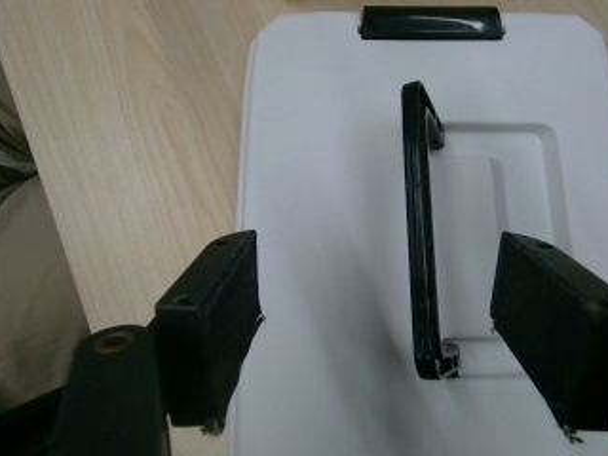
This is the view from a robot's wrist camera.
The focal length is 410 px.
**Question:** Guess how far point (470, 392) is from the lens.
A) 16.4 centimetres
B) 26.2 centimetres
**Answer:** A

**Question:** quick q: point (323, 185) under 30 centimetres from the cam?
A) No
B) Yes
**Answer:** B

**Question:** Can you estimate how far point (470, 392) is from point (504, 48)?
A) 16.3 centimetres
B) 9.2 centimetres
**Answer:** A

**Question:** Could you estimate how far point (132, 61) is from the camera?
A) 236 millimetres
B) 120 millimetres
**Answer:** A

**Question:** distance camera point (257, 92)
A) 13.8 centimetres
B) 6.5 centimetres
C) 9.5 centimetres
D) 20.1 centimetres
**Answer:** D

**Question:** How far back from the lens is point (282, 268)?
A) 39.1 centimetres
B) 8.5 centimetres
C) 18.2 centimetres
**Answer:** C

